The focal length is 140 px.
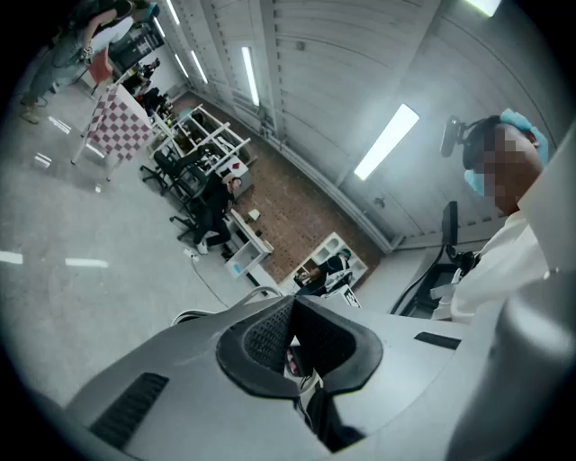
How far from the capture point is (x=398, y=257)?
1.84 meters

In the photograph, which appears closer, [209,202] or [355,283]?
[209,202]

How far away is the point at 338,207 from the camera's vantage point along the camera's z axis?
2363 mm

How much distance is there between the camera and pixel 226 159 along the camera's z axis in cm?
205.6

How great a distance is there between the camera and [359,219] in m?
2.15

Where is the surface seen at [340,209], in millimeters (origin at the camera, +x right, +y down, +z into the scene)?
(930, -349, 2356)

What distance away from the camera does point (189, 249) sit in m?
1.33

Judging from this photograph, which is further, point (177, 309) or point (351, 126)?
point (351, 126)

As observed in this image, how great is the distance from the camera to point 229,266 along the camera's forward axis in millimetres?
1809

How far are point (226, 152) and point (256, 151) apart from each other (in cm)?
74.8

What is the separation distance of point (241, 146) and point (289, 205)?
1.35 meters

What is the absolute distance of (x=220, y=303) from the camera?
1119mm

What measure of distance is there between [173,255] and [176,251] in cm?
8.3

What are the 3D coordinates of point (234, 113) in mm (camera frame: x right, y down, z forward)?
(-1364, -2855, 2638)

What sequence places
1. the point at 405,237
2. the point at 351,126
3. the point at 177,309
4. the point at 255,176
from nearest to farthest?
the point at 177,309 < the point at 351,126 < the point at 405,237 < the point at 255,176

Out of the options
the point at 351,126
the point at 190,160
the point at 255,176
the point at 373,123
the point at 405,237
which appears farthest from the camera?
the point at 255,176

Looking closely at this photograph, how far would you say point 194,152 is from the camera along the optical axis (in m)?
1.71

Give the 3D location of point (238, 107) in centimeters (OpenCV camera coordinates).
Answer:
(-111.9, -269.3, 231.5)

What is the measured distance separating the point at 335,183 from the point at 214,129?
3119 millimetres

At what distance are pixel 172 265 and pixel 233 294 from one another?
0.75 meters

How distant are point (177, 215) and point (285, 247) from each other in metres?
1.72

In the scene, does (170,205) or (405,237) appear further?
(405,237)

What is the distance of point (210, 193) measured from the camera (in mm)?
1551
